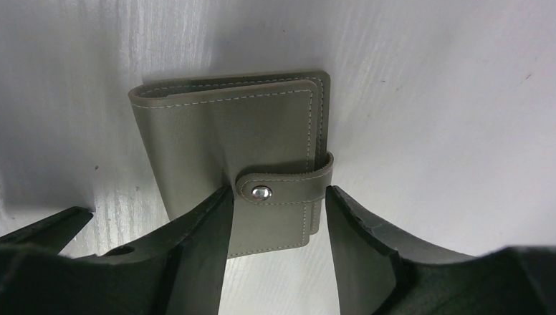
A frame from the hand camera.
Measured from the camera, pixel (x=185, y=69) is 12.4 cm away.
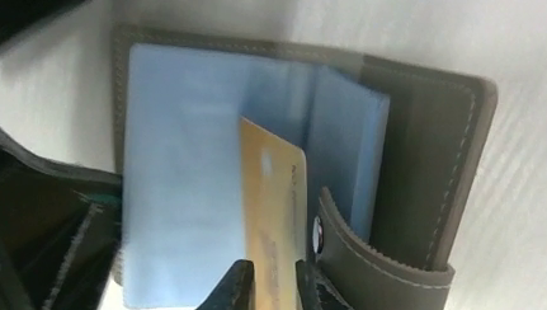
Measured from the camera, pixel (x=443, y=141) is 17.5 cm away.
